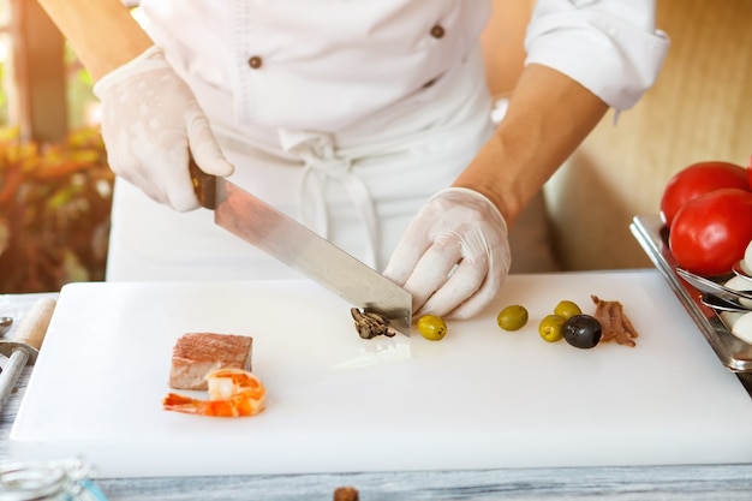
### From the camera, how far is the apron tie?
1.47 m.

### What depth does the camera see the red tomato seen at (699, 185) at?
1.29 m.

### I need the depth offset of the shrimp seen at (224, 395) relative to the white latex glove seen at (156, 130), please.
-0.20 m.

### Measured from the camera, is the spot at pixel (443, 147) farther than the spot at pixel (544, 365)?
Yes.

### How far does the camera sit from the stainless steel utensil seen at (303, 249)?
1.27 m.

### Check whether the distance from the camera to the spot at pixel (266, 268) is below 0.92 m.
No.

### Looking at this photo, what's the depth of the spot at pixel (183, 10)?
1.42 m.

